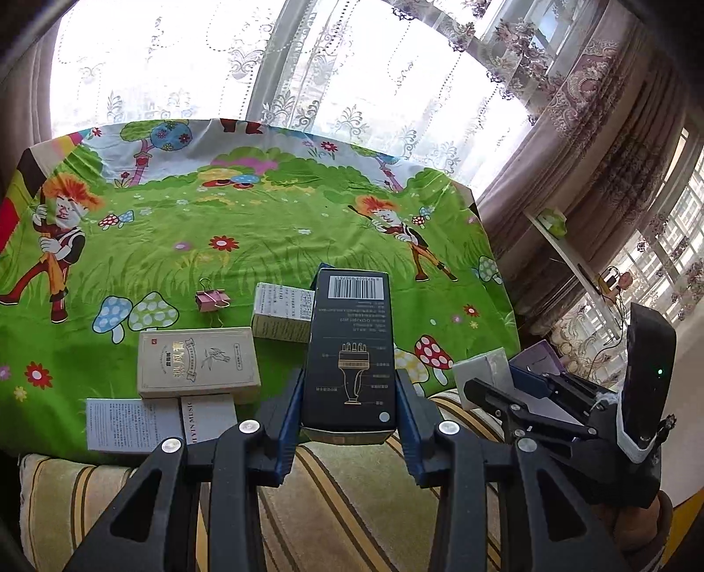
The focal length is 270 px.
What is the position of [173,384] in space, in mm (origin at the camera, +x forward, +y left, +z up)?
(158, 124, -57)

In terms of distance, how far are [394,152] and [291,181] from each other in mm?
440

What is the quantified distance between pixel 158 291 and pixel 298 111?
57.5cm

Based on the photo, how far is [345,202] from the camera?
0.520m

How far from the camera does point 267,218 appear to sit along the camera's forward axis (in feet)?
1.305

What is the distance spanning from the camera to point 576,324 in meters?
1.318

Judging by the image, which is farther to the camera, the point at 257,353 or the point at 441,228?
the point at 441,228

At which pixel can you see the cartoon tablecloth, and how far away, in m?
[264, 228], 0.379 m

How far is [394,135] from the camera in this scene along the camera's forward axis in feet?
2.330

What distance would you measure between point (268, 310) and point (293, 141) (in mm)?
510

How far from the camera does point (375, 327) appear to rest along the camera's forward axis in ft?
0.403

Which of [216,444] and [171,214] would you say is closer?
[216,444]

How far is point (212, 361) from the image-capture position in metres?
0.182

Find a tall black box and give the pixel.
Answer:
[350, 352]

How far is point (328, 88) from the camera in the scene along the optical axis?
1.768 feet

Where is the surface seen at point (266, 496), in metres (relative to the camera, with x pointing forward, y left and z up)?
(0.131, 0.049, -0.118)

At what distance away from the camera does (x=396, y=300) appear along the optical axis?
1.248 feet

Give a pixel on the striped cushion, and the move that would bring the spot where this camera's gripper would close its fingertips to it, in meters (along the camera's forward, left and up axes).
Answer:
[352, 483], offset (0.019, -0.004, -0.082)

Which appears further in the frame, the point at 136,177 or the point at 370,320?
the point at 136,177

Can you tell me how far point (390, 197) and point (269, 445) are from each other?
2.063 feet
